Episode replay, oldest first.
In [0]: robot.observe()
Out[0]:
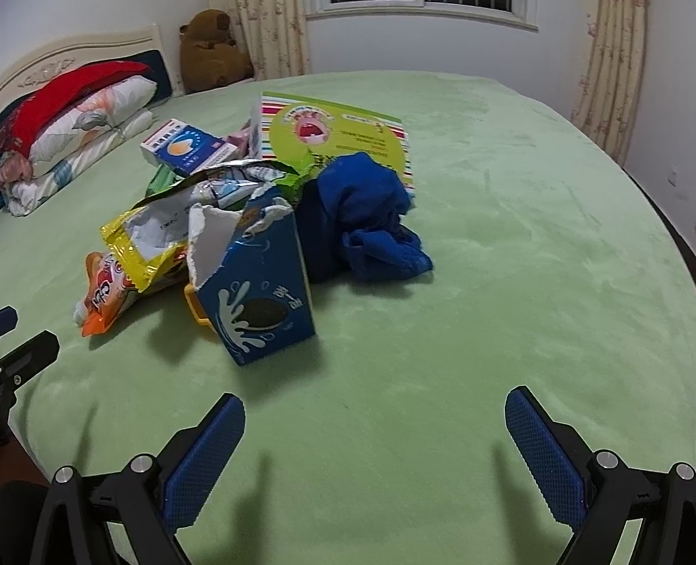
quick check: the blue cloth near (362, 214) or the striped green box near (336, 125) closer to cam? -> the blue cloth
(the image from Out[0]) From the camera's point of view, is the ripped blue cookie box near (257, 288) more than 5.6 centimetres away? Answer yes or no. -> yes
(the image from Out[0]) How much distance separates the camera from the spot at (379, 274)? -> 20.0 centimetres
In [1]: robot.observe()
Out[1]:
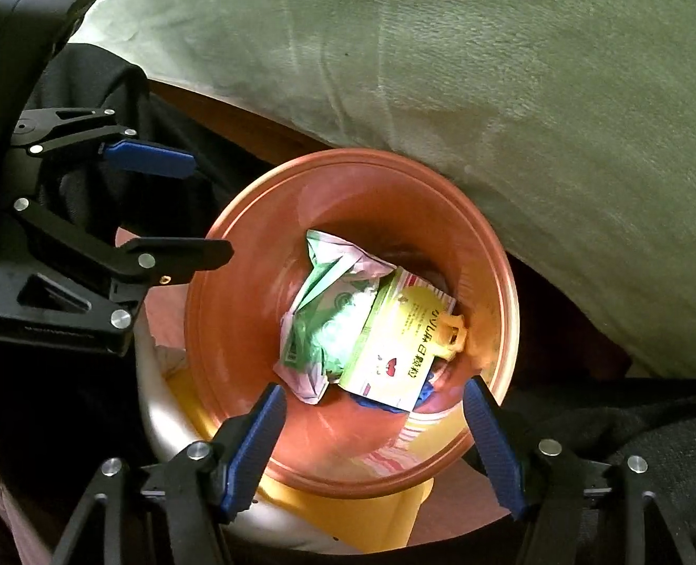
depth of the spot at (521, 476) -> 5.9 centimetres
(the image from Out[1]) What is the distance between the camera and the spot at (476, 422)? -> 9.5 centimetres
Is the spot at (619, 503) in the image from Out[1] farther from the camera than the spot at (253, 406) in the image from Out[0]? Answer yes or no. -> no
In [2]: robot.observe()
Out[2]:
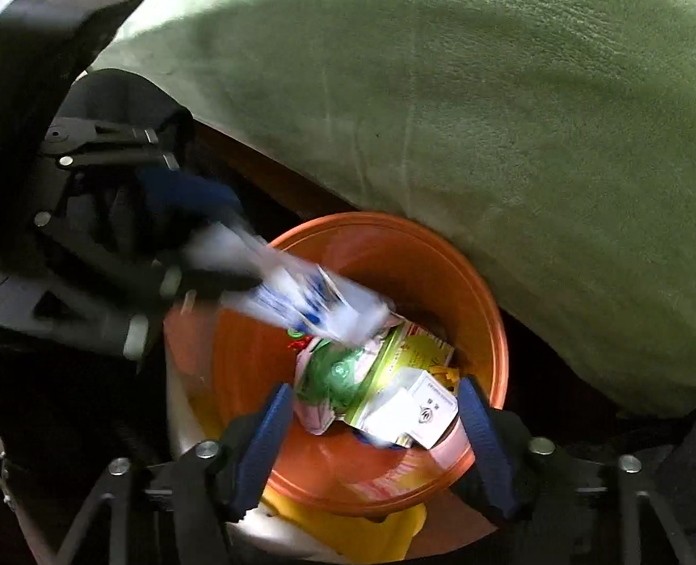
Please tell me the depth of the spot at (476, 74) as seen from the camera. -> 10.2 centimetres
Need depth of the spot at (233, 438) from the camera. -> 8.3 centimetres
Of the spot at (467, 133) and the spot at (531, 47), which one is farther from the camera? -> the spot at (467, 133)
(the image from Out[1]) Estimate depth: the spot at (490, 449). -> 7.9 centimetres
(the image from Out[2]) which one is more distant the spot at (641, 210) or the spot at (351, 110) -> the spot at (351, 110)
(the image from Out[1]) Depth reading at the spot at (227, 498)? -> 6.0 centimetres
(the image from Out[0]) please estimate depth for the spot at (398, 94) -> 77.5 centimetres
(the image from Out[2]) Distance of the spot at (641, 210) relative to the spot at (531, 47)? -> 7.4 centimetres
